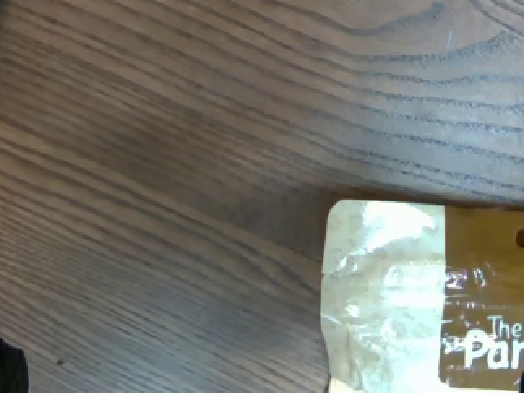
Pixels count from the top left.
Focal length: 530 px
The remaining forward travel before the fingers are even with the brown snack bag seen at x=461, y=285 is 0.08 metres.
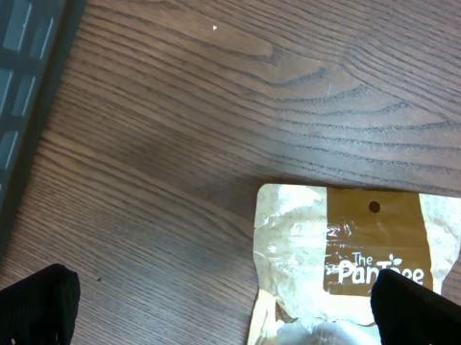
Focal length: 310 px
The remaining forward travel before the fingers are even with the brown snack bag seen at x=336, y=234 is 0.08 metres.
